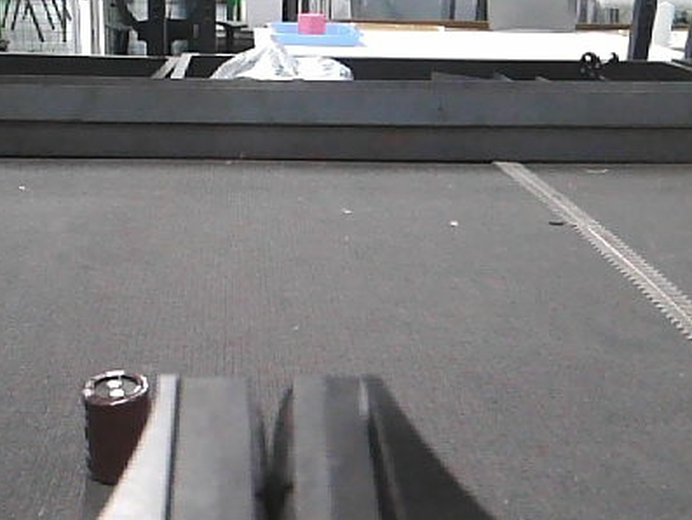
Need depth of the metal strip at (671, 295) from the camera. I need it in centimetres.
60.7

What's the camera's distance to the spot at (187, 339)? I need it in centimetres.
50.4

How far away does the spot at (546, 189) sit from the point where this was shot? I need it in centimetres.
83.2

